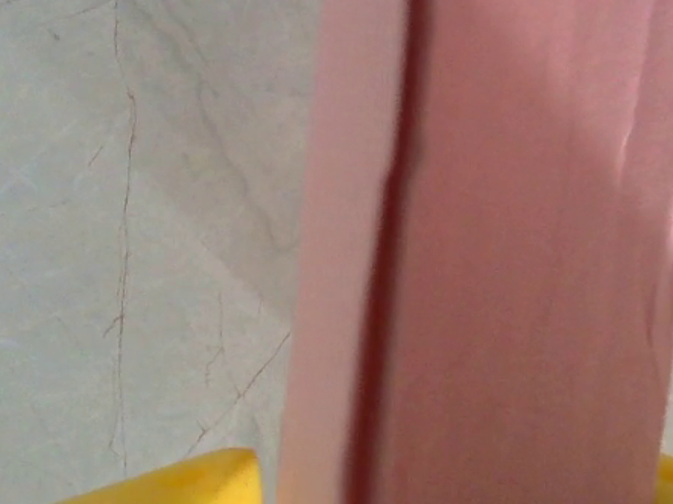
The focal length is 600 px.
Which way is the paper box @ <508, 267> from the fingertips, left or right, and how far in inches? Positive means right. 0.3
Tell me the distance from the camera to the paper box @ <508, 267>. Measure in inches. 2.6
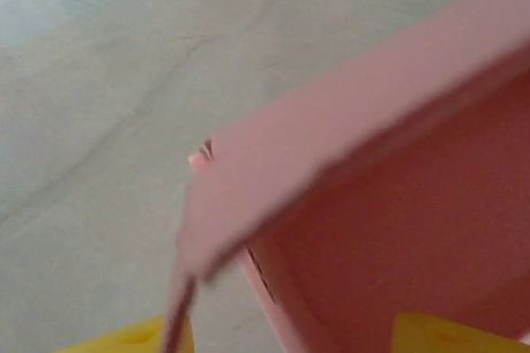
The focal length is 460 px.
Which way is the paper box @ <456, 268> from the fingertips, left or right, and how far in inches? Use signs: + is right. 2.2
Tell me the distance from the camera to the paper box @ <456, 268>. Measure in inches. 5.9
